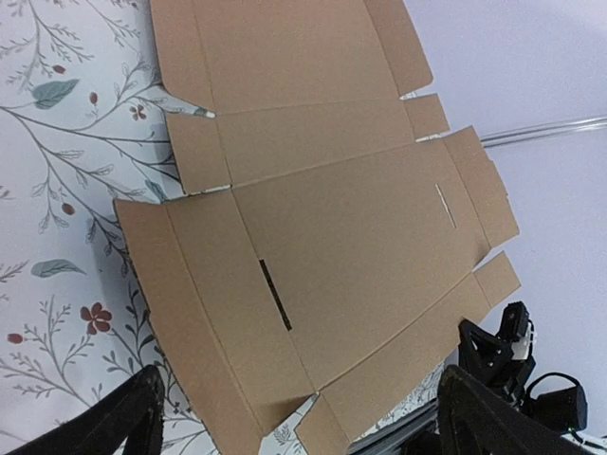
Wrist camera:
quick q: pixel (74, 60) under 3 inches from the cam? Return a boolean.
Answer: false
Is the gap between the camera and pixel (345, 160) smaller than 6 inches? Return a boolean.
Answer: false
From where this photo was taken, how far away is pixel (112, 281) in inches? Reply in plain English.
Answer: Pixel (112, 281) is at a depth of 6.5 inches.
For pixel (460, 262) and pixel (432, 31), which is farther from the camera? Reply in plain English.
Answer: In terms of distance to the camera, between pixel (460, 262) and pixel (432, 31) the larger belongs to pixel (432, 31).
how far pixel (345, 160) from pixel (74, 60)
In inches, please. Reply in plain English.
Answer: Measured in 3D, the distance from pixel (345, 160) to pixel (74, 60) is 9.7 inches.
